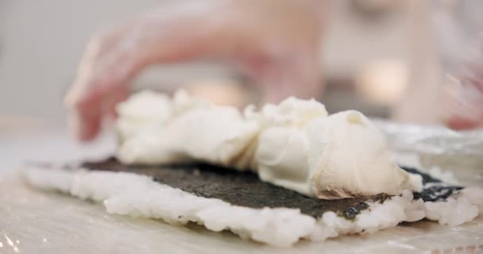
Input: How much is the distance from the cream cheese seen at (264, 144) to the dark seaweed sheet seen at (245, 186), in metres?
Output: The segment joining the cream cheese seen at (264, 144) and the dark seaweed sheet seen at (245, 186) has a length of 0.025 m.
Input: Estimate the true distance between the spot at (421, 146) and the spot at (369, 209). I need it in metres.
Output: The distance separating the spot at (421, 146) and the spot at (369, 209) is roughly 0.109 m.
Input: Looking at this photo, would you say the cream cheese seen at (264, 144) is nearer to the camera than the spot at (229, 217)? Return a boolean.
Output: false
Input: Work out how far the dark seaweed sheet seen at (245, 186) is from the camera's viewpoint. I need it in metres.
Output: In camera coordinates, the dark seaweed sheet seen at (245, 186) has a depth of 0.384 m.
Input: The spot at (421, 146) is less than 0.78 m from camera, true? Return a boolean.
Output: true
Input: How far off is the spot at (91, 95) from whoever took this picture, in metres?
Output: The spot at (91, 95) is at a depth of 0.530 m.
